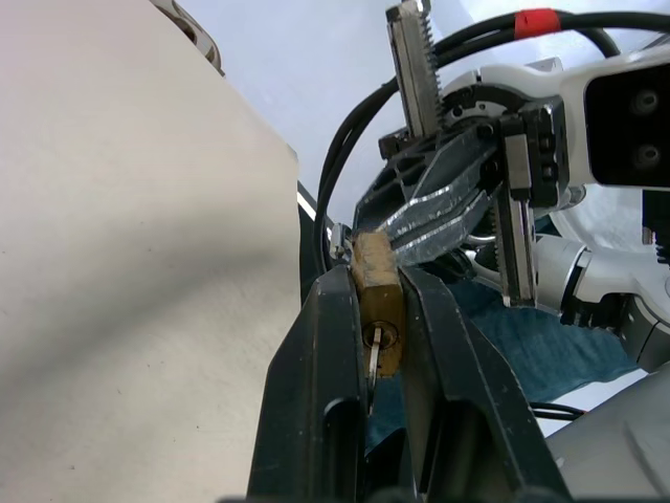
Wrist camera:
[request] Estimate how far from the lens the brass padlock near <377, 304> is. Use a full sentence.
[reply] In this image, the depth of the brass padlock near <377, 304> is roughly 3.3 in.
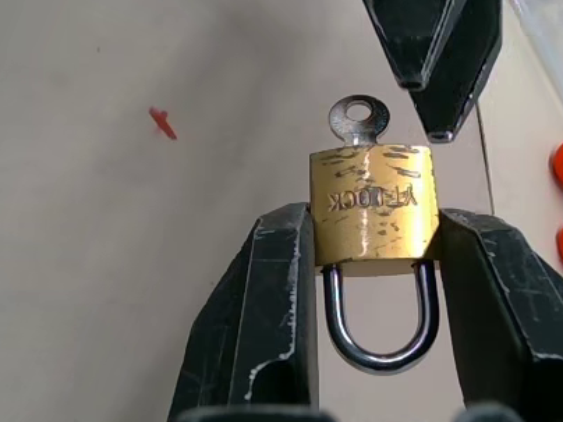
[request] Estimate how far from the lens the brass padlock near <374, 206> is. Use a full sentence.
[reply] In this image, the depth of the brass padlock near <374, 206> is roughly 3.9 in.
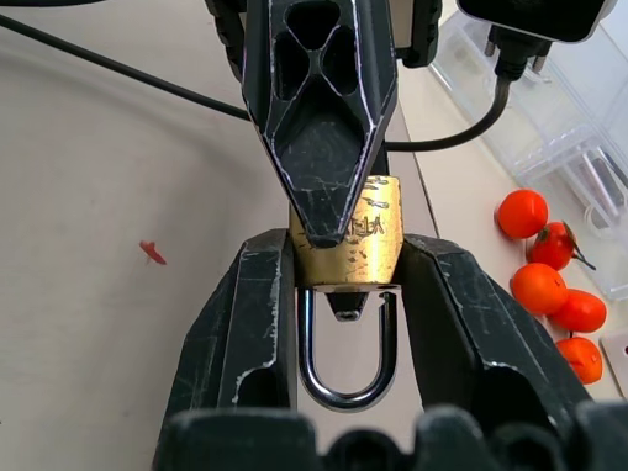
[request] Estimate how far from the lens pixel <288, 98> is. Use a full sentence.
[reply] In this image, the depth of pixel <288, 98> is roughly 3.2 in.
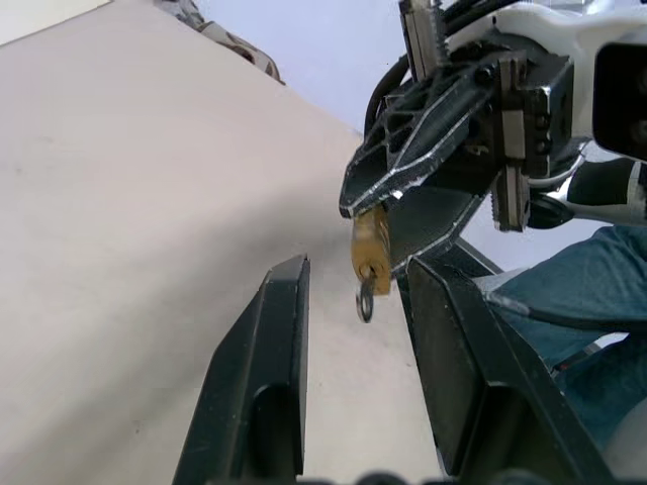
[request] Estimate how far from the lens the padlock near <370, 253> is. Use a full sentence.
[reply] In this image, the depth of the padlock near <370, 253> is roughly 4.3 in.
